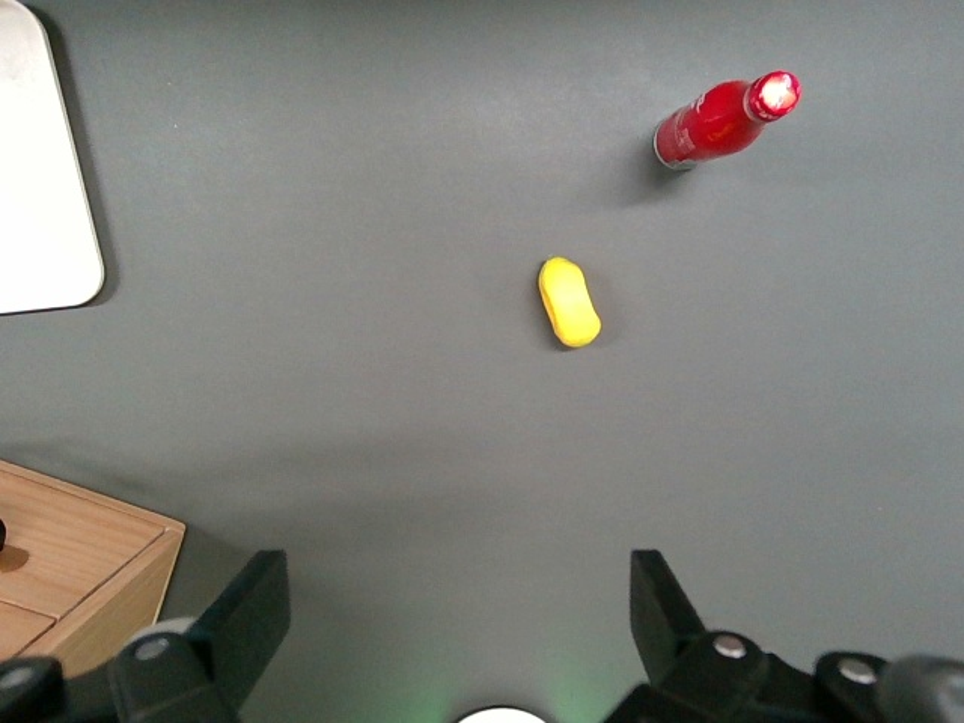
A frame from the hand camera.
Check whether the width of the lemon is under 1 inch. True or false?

False.

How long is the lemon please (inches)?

3.5 inches.

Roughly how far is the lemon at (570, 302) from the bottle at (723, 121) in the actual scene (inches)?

7.4 inches.

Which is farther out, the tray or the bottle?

The tray.

